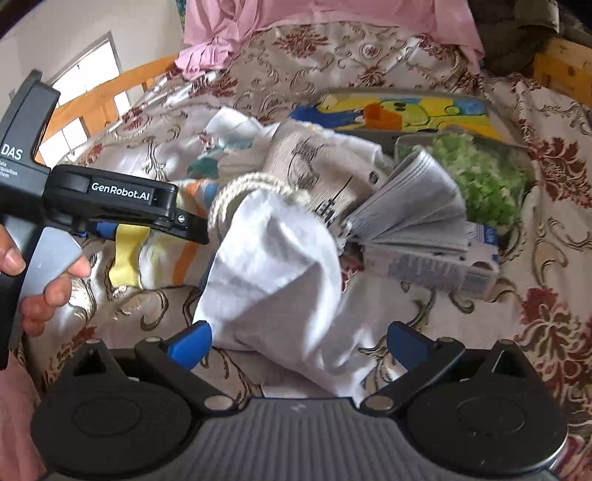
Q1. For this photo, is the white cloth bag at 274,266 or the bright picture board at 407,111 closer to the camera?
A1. The white cloth bag.

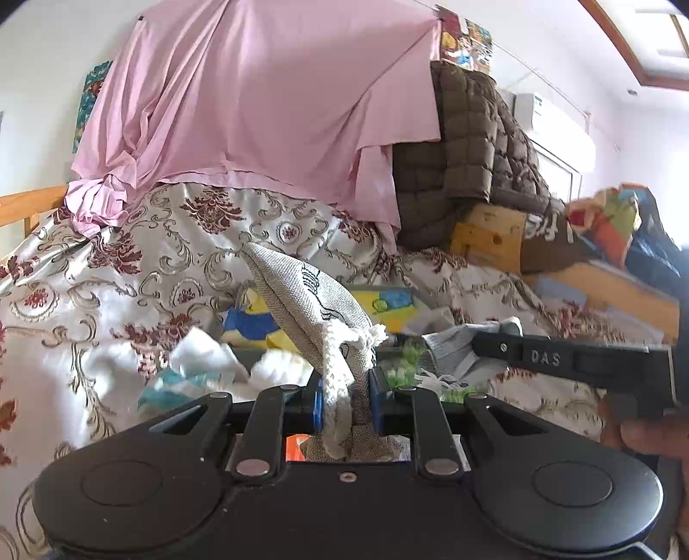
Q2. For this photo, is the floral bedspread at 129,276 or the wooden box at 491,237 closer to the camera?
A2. The floral bedspread.

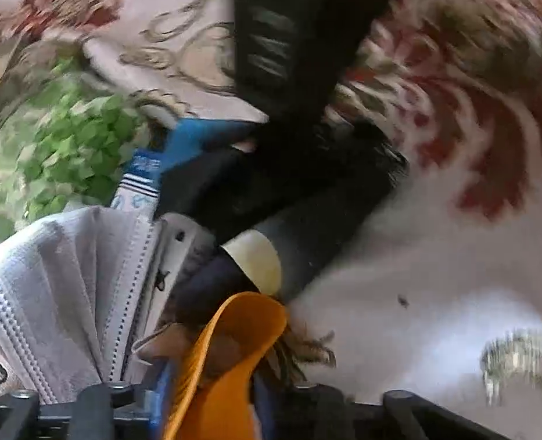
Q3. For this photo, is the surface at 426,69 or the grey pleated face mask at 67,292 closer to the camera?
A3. The grey pleated face mask at 67,292.

